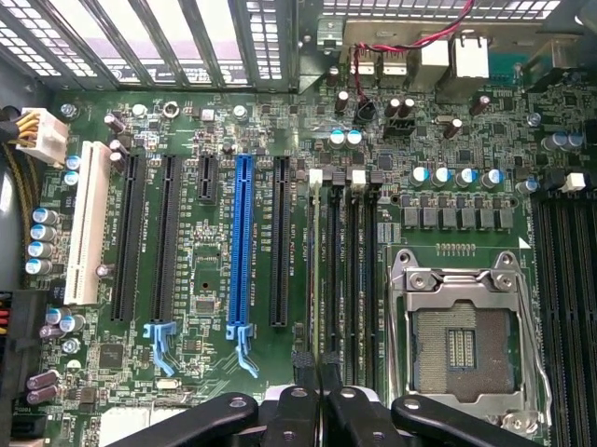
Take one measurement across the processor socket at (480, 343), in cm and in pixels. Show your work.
True span ~ 7.5 cm
Edge pixels: (390, 343), (536, 343)
Span in pixels = 536 - 390 = 146 px
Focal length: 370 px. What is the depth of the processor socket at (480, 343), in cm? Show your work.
Distance from the camera = focal length * true span / span in pixels = 370 * 7.5 / 146 = 19.0 cm
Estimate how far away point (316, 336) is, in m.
0.191
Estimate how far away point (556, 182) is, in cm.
19.2
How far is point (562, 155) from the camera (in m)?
0.212
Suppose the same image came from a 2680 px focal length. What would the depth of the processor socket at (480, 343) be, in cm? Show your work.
Distance from the camera = focal length * true span / span in pixels = 2680 * 7.5 / 146 = 137.7 cm
